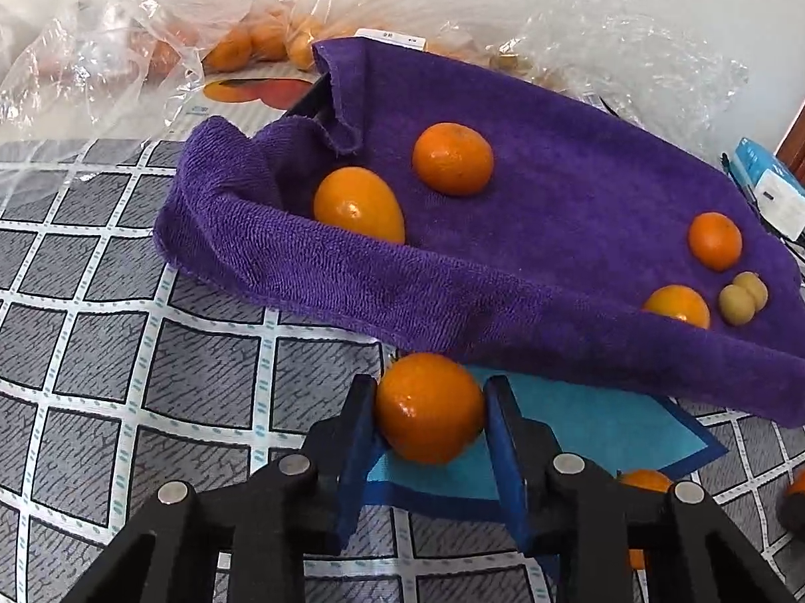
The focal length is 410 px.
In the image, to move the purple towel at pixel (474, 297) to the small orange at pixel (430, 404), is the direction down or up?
down
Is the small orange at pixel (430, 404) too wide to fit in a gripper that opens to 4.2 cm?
nope
